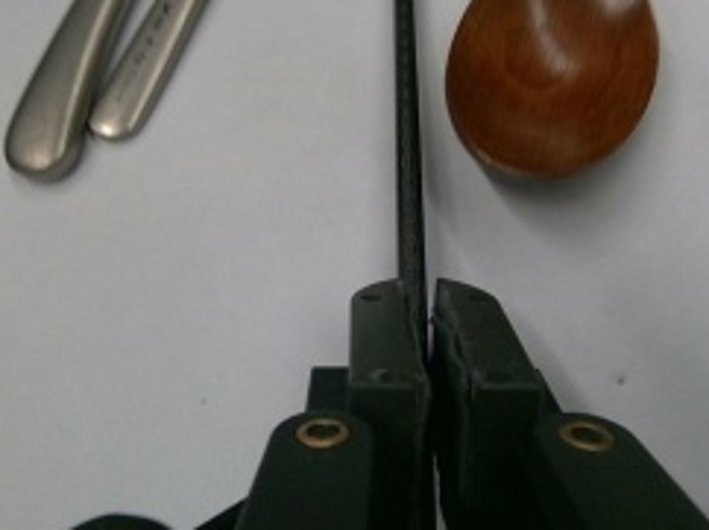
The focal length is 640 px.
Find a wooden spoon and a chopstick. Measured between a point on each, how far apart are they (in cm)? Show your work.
Wooden spoon: at (555, 57), depth: about 12.1 cm
Chopstick: at (408, 109), depth: about 13.6 cm
Difference in the image plane: about 2.7 cm
Depth difference = 13.6 - 12.1 = 1.5 cm
Straight-line distance = sqrt(difference in the image plane^2 + depth difference^2) = sqrt(2.7^2 + 1.5^2) = 3.1 cm
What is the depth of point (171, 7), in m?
0.15
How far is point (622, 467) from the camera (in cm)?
6.1
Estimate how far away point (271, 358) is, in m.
0.12
